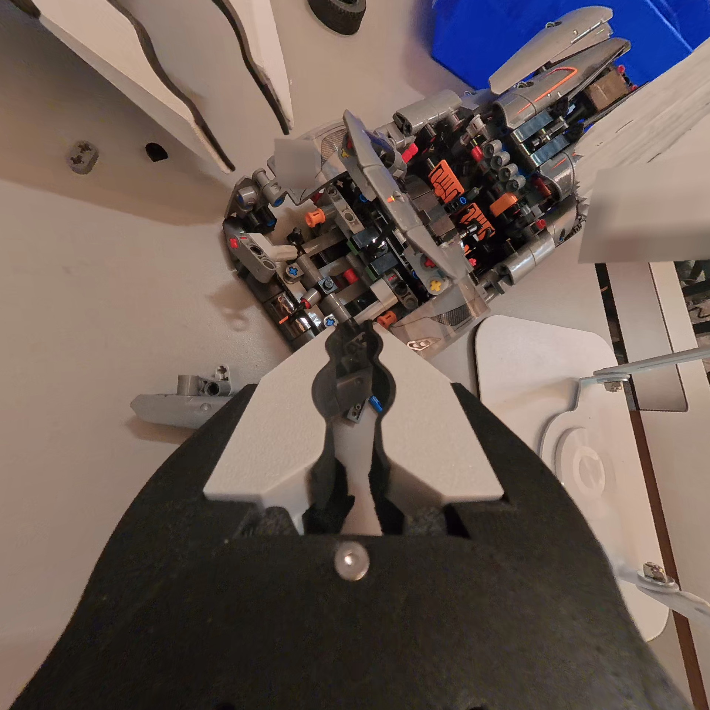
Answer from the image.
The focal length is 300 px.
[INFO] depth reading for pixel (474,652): 1.6 in
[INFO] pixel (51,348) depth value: 4.7 in
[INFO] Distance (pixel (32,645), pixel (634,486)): 14.2 in
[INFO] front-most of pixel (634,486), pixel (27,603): pixel (27,603)
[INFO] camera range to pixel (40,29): 5.7 in
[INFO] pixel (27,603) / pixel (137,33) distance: 7.8 in
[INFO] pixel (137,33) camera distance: 4.0 in
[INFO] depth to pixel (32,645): 3.9 in
